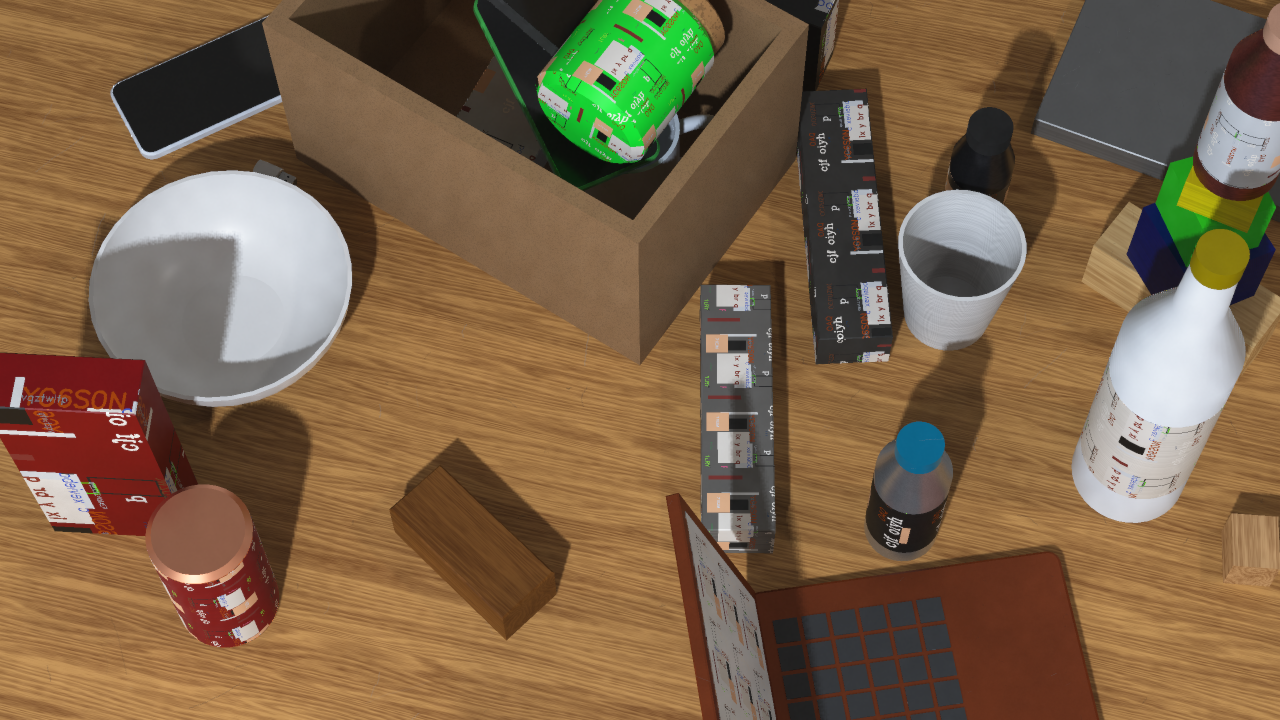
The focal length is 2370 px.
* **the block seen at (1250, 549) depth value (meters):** 1.54
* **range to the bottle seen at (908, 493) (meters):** 1.49
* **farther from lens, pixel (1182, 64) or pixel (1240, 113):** pixel (1182, 64)
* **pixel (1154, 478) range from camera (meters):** 1.52
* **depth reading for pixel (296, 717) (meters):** 1.53
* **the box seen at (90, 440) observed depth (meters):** 1.45
